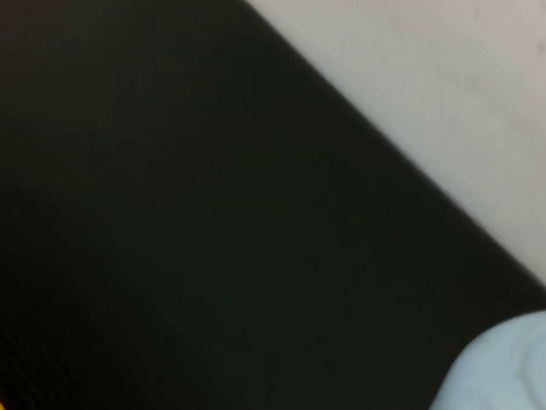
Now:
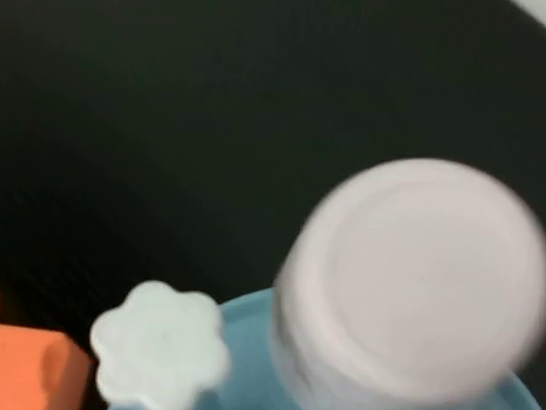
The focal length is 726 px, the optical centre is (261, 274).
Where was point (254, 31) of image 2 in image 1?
[256, 210]
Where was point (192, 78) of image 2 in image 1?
[200, 244]
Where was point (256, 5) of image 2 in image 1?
[259, 187]
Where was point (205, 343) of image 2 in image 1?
out of view
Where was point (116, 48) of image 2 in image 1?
[134, 209]
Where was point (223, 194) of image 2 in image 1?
[221, 352]
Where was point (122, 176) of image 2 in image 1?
[132, 326]
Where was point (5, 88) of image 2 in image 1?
[31, 232]
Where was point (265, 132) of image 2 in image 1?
[261, 299]
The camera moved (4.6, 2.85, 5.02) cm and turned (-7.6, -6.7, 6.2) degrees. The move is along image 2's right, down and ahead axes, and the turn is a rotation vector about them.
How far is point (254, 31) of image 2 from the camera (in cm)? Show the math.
In image 1: (256, 210)
Lens distortion: small
Without the rotation = (256, 210) rotated by (7.6, 6.7, -6.2) degrees = (330, 107)
Shift in x = 330 − 254 = 76 px
Pixels from centre = 330 − 261 = 69 px
Depth = (focal length × move right − pixels from centre × move ahead) / shift = (726 × 4.6 − 69 × 5.02) / 76 = (3339.6 − 346.38) / 76 = 2993.22 / 76 = 39.4 cm
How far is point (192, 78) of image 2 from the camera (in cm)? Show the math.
In image 1: (200, 244)
Lens distortion: small
Without the rotation = (200, 244) rotated by (7.6, 6.7, -6.2) degrees = (277, 149)
Shift in x = 277 − 192 = 85 px
Pixels from centre = 277 − 261 = 16 px
Depth = (focal length × move right − pixels from centre × move ahead) / shift = (726 × 4.6 − 16 × 5.02) / 85 = (3339.6 − 80.32) / 85 = 3259.28 / 85 = 38.3 cm
